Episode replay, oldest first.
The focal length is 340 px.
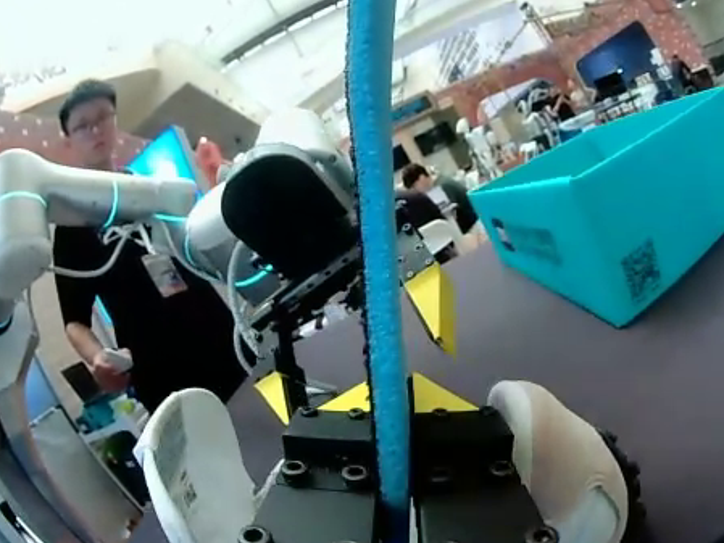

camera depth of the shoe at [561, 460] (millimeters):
75
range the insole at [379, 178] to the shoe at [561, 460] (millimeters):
91
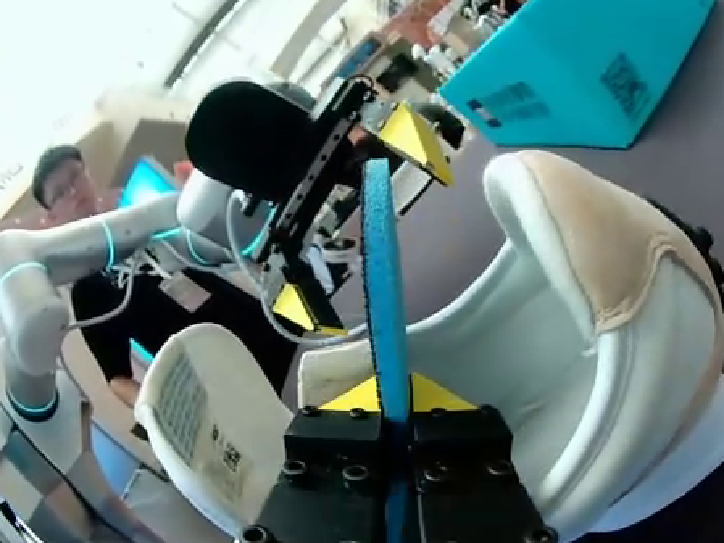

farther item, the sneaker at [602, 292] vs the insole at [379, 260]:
insole
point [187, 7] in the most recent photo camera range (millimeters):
4350
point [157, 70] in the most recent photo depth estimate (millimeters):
5089
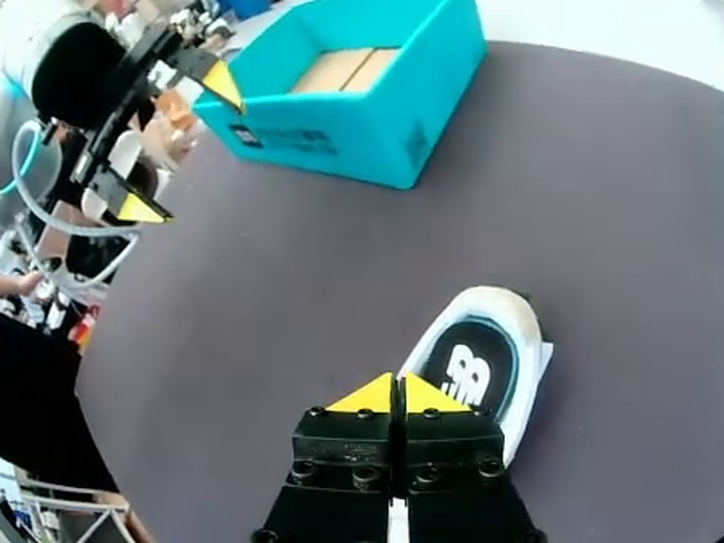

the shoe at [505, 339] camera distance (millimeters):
188
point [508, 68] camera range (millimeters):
397
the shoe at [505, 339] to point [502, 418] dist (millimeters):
51
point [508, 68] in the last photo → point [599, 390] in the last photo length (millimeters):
439
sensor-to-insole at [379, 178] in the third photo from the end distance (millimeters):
64
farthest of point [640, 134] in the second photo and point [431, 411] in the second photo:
point [640, 134] in the second photo
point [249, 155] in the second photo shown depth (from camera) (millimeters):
200
